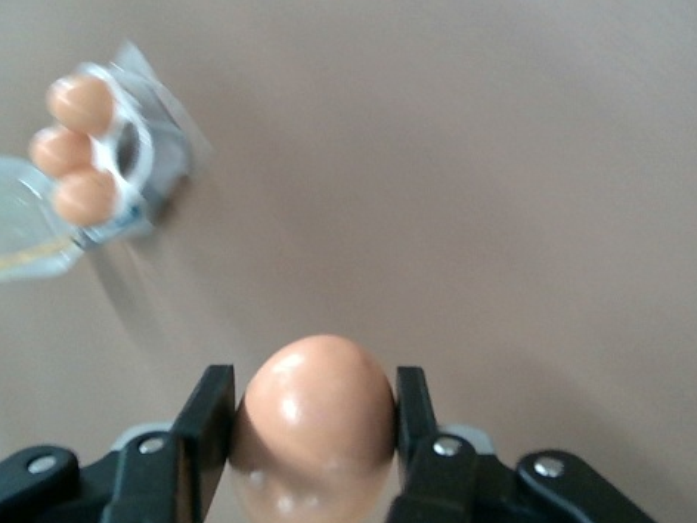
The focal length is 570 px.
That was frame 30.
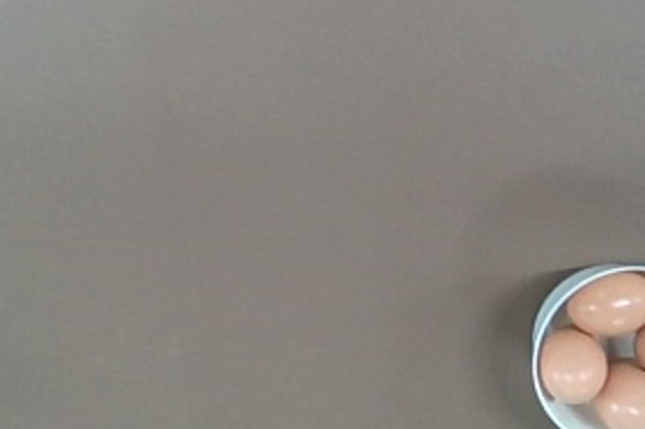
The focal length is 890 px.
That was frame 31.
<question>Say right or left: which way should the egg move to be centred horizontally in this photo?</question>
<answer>left</answer>
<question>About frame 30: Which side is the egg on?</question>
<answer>left</answer>
